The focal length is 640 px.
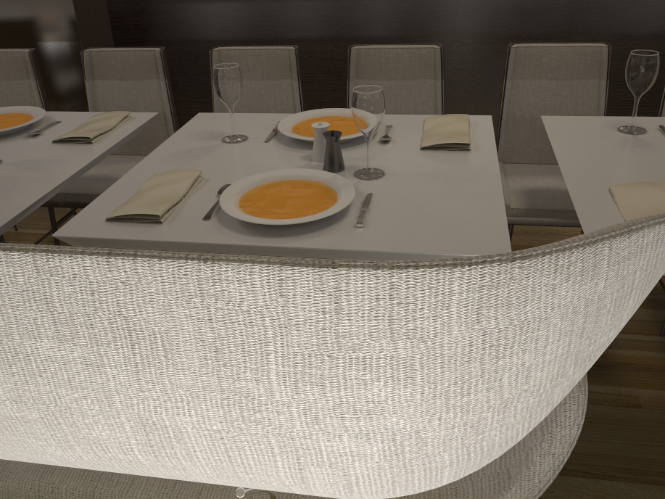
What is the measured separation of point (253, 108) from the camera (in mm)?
2588

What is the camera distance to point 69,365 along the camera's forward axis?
73 centimetres

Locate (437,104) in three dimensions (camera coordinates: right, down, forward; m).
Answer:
(0.41, -0.56, 2.45)

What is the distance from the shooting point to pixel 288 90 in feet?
8.36

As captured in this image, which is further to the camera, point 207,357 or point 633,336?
point 633,336

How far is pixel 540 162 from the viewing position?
248 cm

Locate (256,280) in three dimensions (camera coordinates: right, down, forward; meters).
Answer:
(-0.08, 0.03, 0.64)

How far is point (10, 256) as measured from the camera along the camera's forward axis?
2.23ft

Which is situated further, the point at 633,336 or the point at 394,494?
the point at 633,336

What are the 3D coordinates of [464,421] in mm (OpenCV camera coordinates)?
(144, 186, 710)

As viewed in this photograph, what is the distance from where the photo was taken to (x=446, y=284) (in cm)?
62

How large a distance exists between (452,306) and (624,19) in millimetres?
3114

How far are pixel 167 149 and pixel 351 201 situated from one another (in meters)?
0.70

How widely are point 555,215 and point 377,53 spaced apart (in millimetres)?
911

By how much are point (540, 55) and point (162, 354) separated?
81.0 inches

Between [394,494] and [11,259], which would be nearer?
[11,259]

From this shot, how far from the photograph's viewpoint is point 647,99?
131 inches

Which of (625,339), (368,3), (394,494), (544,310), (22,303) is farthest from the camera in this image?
(368,3)

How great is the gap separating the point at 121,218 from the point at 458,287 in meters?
1.09

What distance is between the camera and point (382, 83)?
8.07ft

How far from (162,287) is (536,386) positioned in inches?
16.5

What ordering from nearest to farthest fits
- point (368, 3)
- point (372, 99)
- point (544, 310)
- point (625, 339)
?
point (544, 310)
point (372, 99)
point (625, 339)
point (368, 3)

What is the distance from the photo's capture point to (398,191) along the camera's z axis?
1.58m
